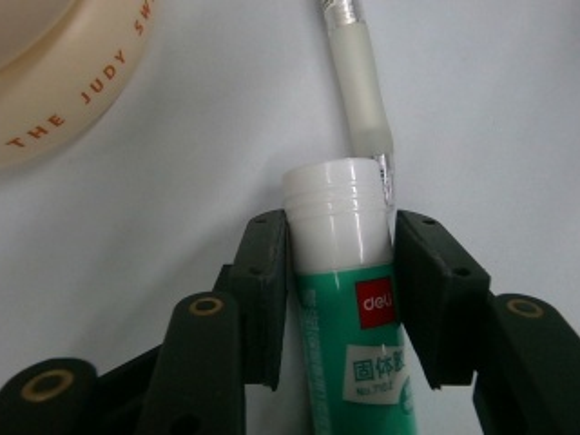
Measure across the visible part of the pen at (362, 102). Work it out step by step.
Real size ≈ 1.1 cm
Edge pixels: (345, 106), (382, 98)
Apparent size = √((382 - 345)² + (106 - 98)²) = 38 px
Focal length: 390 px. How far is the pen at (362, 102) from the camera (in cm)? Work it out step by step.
Distance = focal length · real size / apparent size = 390 · 1.1 / 38 = 11.3 cm
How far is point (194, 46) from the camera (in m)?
0.12
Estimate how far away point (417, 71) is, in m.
0.13
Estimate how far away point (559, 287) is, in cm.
12.8
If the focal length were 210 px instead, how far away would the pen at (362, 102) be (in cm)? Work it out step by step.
Distance = focal length · real size / apparent size = 210 · 1.1 / 38 = 6.1 cm
